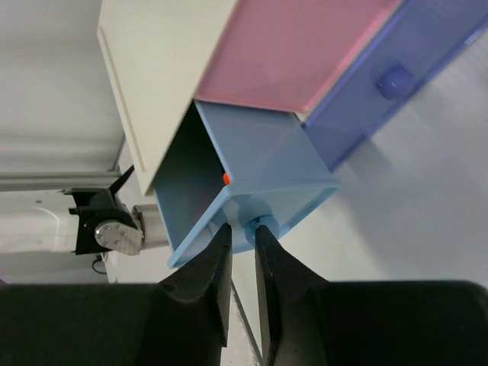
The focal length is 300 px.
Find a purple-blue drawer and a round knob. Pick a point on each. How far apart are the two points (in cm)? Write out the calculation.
Purple-blue drawer: at (358, 107), depth: about 19.4 cm
Round knob: at (393, 81), depth: about 17.8 cm
Gap across the image: about 1.8 cm
Depth gap = 19.4 - 17.8 = 1.6 cm
Distance = sqrt(gap across the image^2 + depth gap^2) = sqrt(1.8^2 + 1.6^2) = 2.4 cm
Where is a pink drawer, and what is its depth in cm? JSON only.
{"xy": [290, 53], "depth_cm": 13.8}
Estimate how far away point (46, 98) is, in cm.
60.4
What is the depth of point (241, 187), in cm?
12.2
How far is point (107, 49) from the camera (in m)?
0.233
